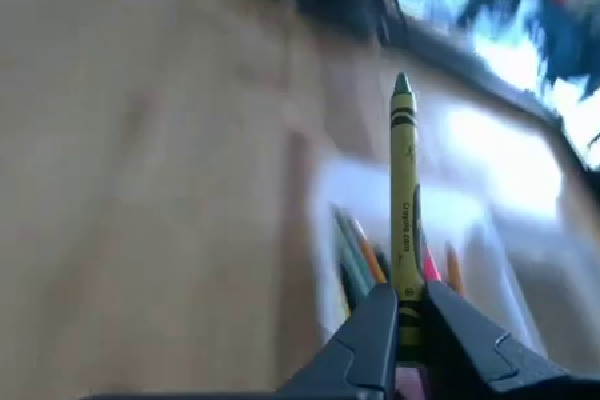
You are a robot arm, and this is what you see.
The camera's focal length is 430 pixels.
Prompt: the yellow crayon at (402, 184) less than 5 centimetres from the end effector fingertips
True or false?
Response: True.

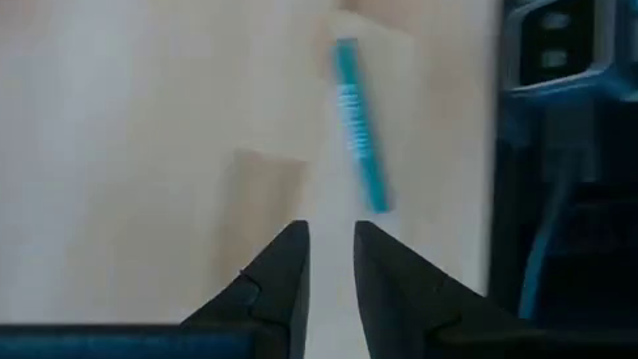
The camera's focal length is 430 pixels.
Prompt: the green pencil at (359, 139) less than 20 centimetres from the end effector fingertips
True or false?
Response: True.

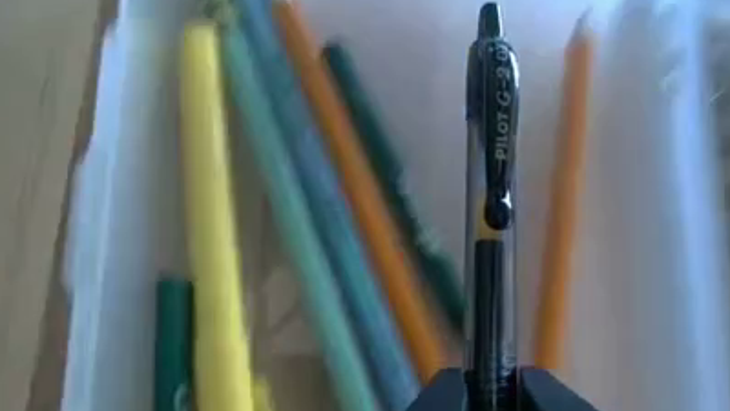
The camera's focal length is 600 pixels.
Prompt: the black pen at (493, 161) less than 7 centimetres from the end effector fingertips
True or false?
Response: True.

